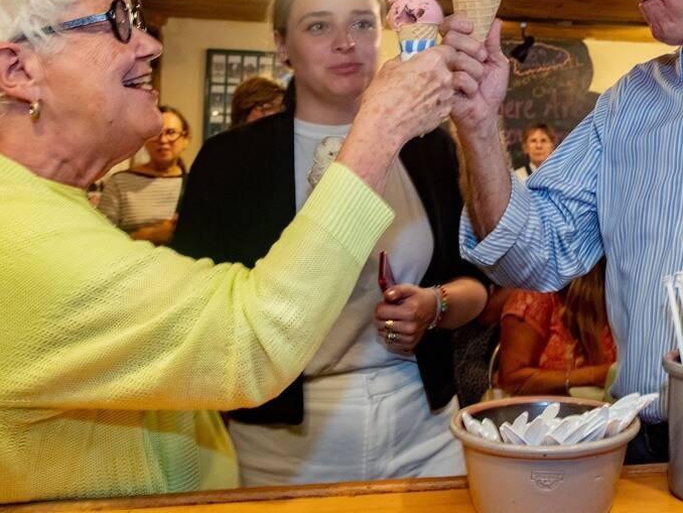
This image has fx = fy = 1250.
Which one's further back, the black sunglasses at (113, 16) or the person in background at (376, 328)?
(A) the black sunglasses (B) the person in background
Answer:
B
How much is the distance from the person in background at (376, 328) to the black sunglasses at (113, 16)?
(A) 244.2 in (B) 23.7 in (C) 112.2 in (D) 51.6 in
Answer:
B
